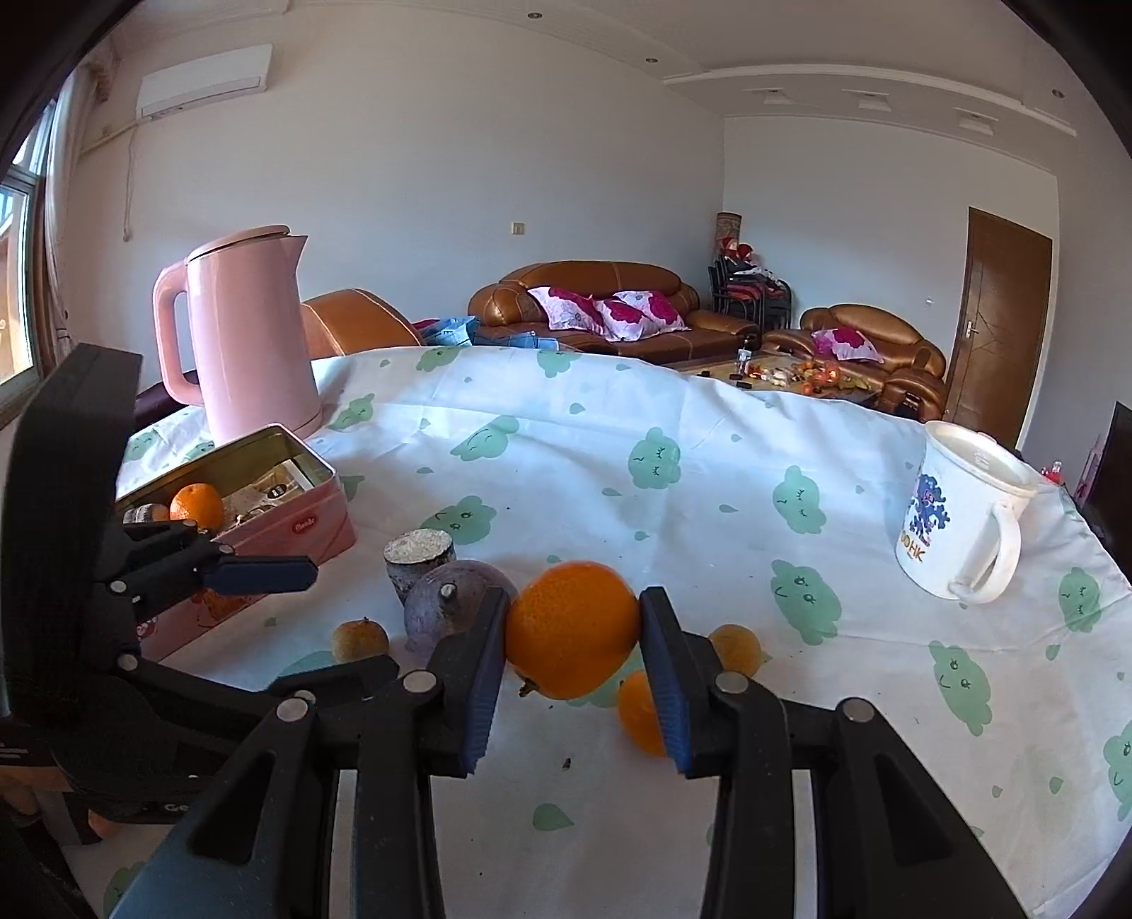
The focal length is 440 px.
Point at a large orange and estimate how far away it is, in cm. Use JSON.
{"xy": [575, 620], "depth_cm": 10.5}
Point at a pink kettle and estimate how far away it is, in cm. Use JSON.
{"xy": [238, 282], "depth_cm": 27.9}
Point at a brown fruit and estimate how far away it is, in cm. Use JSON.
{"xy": [355, 640], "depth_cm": 16.5}
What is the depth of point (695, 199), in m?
3.45
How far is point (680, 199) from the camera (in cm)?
333.0
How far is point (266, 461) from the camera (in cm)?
30.9
